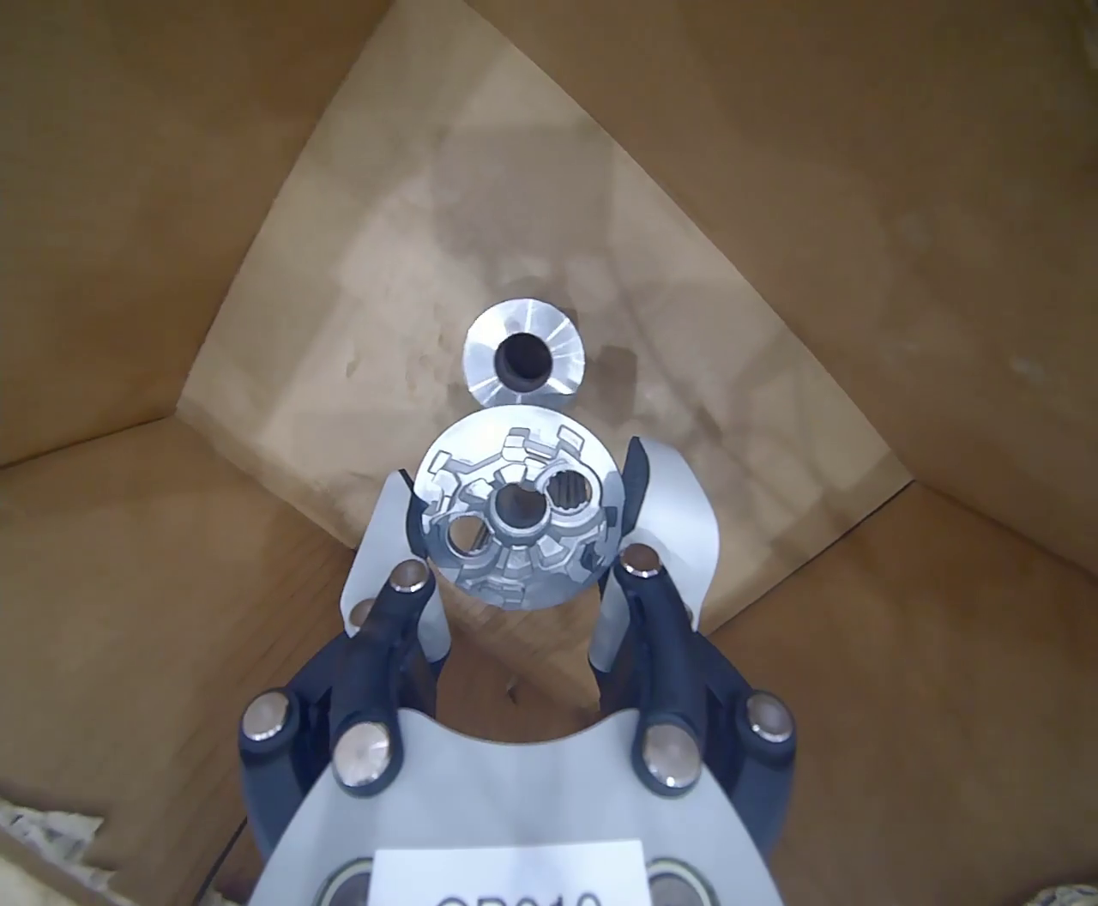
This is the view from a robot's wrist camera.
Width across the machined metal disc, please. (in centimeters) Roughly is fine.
5 cm
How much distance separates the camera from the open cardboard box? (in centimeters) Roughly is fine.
13 cm
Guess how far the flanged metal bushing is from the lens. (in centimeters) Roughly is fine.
14 cm
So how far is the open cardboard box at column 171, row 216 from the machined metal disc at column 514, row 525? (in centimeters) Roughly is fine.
15 cm
